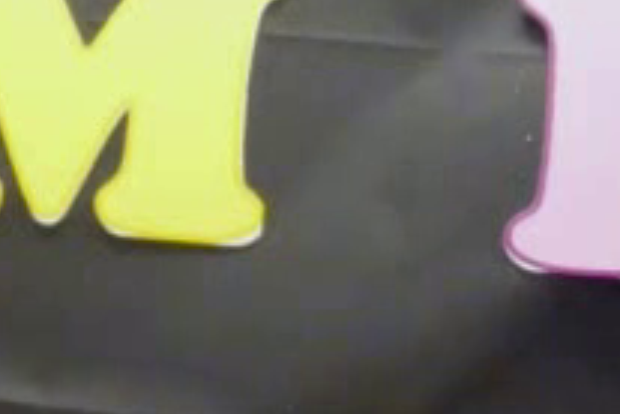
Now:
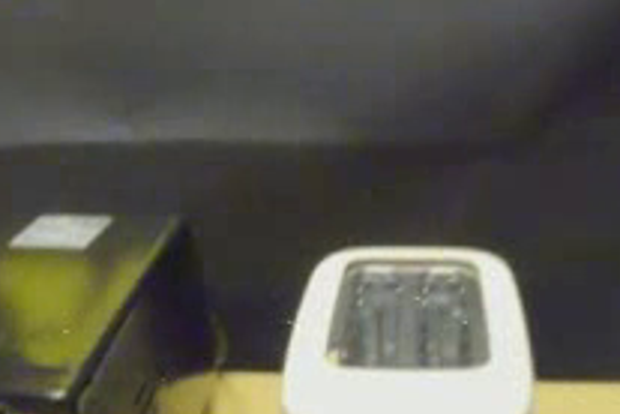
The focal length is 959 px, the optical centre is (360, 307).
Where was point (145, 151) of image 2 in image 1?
out of view
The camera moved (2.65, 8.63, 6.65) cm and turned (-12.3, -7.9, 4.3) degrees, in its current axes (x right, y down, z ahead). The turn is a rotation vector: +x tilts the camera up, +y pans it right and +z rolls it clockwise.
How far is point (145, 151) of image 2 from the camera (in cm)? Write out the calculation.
Match in image 1: out of view, so can't triangulate
Depth ≈ 77.7 cm
